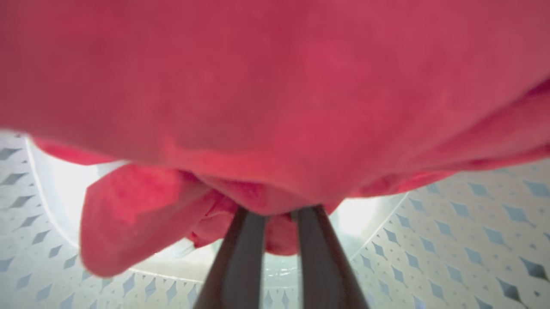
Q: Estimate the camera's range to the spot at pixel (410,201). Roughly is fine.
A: 13 centimeters
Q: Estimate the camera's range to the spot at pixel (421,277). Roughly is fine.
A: 12 centimeters
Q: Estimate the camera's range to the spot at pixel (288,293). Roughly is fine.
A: 15 centimeters
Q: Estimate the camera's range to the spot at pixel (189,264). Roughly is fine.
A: 14 centimeters
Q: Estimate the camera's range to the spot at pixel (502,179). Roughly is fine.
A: 10 centimeters
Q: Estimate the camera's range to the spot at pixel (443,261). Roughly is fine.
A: 11 centimeters
